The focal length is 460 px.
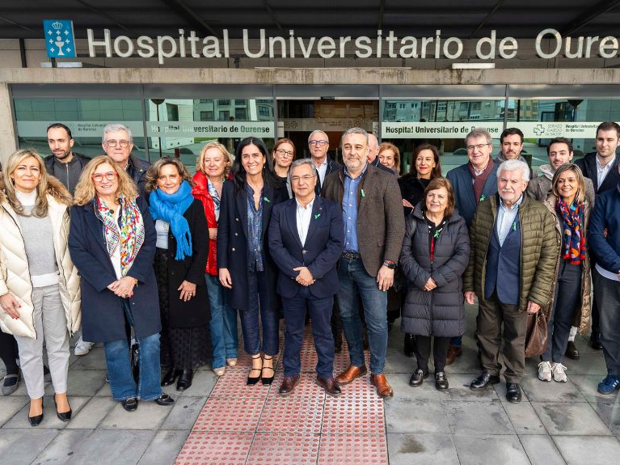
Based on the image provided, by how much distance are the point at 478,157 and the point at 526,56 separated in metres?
9.35

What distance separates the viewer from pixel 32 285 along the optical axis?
3355 millimetres

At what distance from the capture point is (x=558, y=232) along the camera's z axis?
3465 millimetres

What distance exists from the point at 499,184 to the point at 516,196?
0.49 feet

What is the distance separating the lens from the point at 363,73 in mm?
9188

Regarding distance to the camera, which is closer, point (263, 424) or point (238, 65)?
point (263, 424)

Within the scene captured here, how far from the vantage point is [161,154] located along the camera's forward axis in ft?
33.6

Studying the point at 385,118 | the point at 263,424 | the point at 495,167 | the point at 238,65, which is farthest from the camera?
the point at 238,65

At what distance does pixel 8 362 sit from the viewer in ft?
13.4

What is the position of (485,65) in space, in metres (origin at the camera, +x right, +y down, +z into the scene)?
(3.48, -3.30, 8.78)

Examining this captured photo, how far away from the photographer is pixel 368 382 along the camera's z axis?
383 centimetres

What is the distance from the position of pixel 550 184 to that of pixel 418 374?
79.8 inches

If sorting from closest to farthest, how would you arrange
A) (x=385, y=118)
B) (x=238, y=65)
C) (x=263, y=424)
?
1. (x=263, y=424)
2. (x=385, y=118)
3. (x=238, y=65)

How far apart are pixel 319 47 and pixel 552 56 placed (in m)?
4.68

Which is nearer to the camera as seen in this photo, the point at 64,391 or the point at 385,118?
the point at 64,391

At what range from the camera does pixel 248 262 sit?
3.74 m

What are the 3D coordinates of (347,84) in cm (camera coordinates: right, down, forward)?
(80, -305, 938)

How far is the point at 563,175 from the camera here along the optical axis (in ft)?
11.4

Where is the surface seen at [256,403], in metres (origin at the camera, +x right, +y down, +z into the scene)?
(-0.41, 1.34, 3.64)

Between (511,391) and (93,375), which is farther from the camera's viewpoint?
(93,375)

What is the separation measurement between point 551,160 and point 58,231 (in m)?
4.16

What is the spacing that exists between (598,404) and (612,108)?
316 inches

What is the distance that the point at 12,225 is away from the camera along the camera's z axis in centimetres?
326
